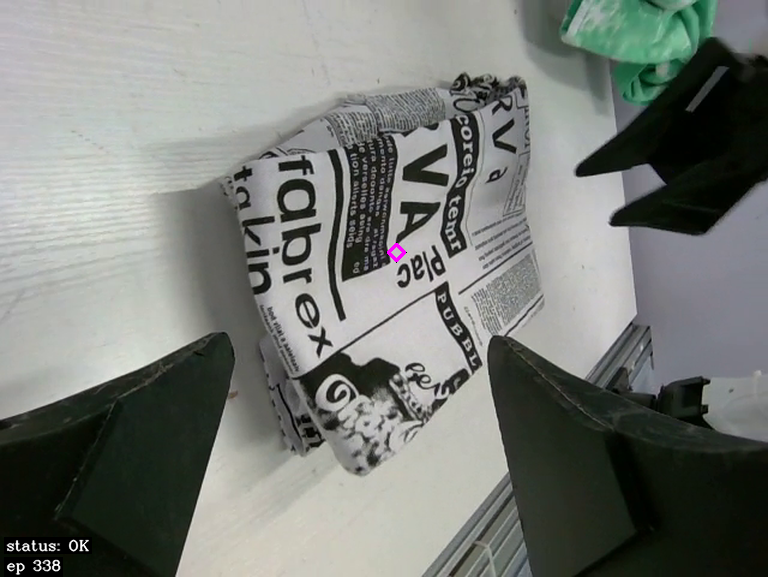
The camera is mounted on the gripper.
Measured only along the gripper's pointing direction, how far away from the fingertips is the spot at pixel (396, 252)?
The gripper's remaining advance to be level with the spot at pixel (396, 252) is 0.13 m.
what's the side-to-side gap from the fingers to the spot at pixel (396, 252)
I need to move sideways to line up with the spot at pixel (396, 252), and the move is 0.02 m right.
